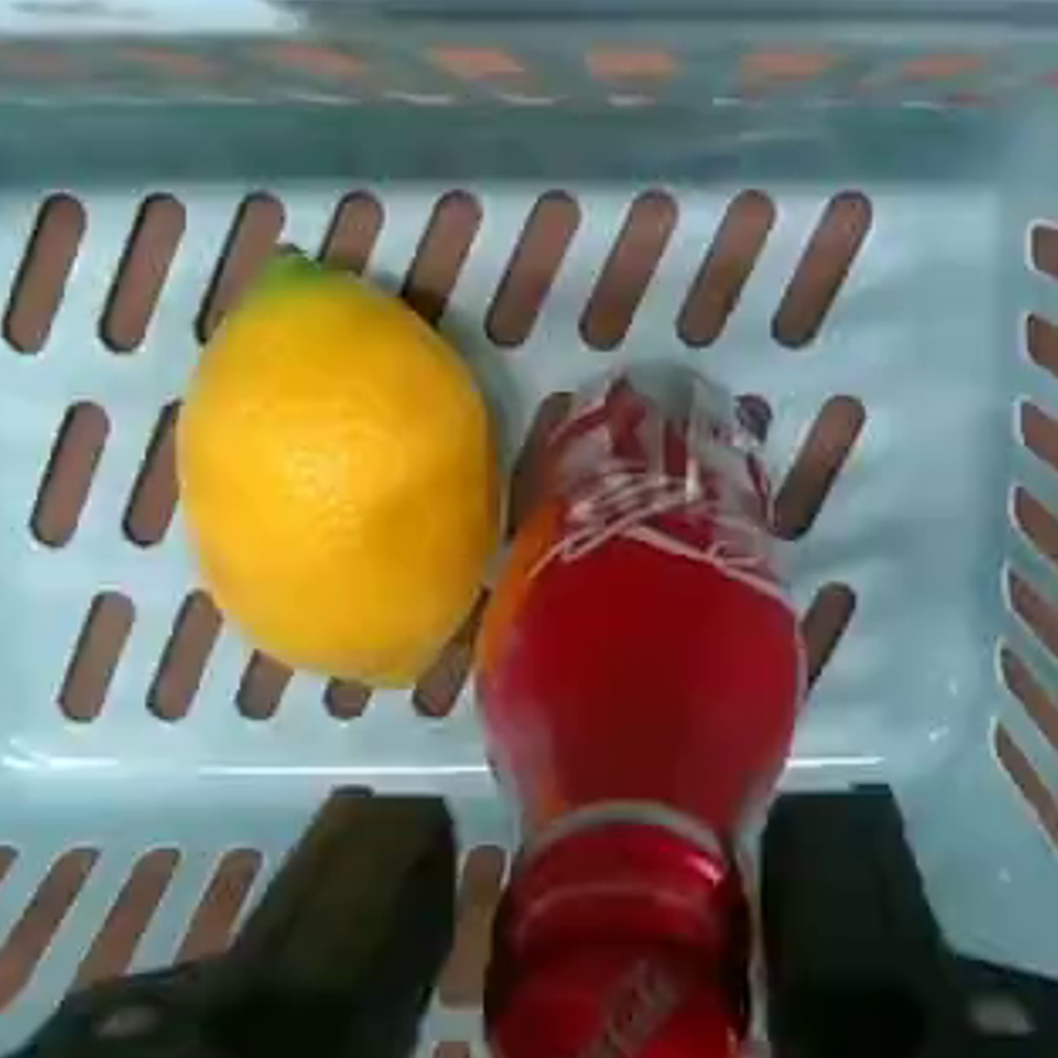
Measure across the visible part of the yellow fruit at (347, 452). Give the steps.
Real size: about 7.6 cm
Opposite edges: (272, 653), (404, 302)
Size in pixels = sqrt((404 - 272)^2 + (653 - 302)^2) = 375 px
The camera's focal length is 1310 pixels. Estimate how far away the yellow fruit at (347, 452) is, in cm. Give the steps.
Depth = focal length * real size / size in pixels = 1310 * 7.6 / 375 = 26.5 cm
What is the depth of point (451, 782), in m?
0.325
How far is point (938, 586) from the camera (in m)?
0.316
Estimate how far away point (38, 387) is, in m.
0.298
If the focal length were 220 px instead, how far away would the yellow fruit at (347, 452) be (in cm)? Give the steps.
Depth = focal length * real size / size in pixels = 220 * 7.6 / 375 = 4.5 cm
